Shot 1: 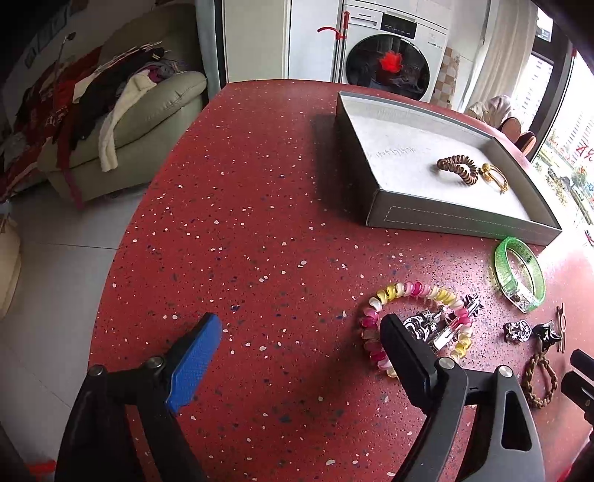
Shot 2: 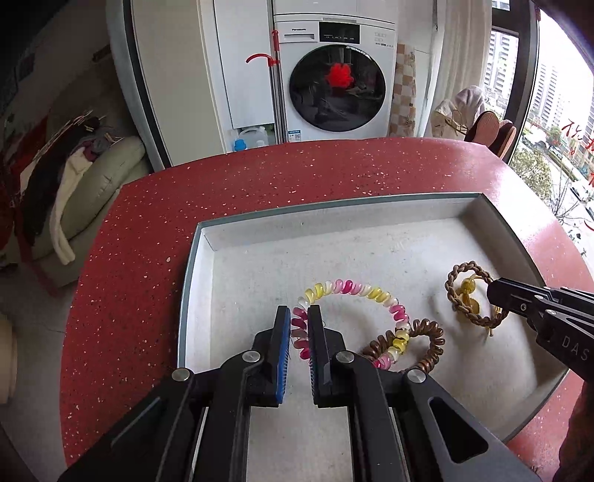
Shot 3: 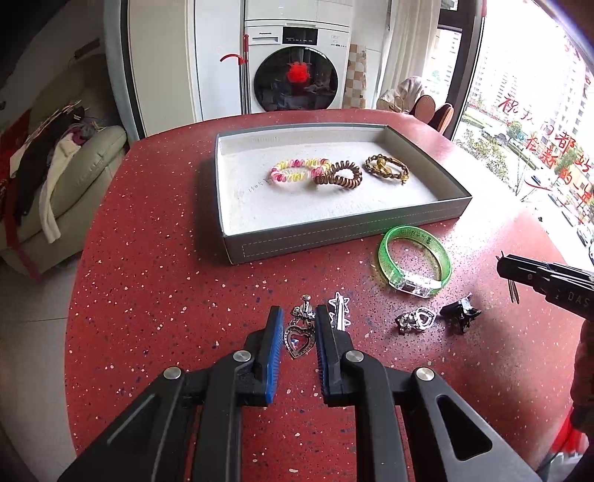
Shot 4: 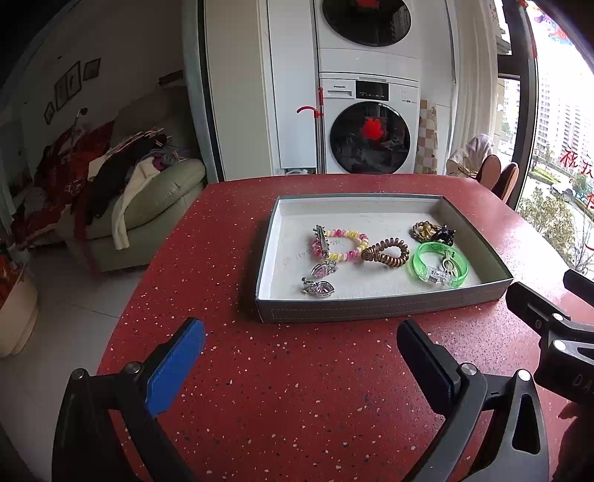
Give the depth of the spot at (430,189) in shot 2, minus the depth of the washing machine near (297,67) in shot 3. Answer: -70.6 centimeters
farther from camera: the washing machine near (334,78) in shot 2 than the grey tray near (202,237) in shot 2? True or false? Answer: true
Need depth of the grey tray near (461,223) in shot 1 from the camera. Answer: 14.6 centimeters
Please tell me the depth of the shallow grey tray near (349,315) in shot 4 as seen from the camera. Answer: 20.1 centimeters
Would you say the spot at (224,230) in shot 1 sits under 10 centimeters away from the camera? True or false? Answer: false
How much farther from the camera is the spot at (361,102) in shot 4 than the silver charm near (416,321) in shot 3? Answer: 88.7 centimeters
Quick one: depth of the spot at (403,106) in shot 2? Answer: 101.8 centimeters
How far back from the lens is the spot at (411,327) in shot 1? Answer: 11.6 centimeters
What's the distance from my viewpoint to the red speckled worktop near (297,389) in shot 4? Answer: 16.0 centimeters
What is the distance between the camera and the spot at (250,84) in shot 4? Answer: 79.9 centimeters
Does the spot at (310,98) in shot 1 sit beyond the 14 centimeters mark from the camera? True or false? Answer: true
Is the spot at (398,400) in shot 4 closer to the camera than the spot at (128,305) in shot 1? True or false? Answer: false
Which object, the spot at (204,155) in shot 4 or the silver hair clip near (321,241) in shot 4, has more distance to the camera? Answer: the spot at (204,155) in shot 4
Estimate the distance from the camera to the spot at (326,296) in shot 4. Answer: 23.1 centimeters
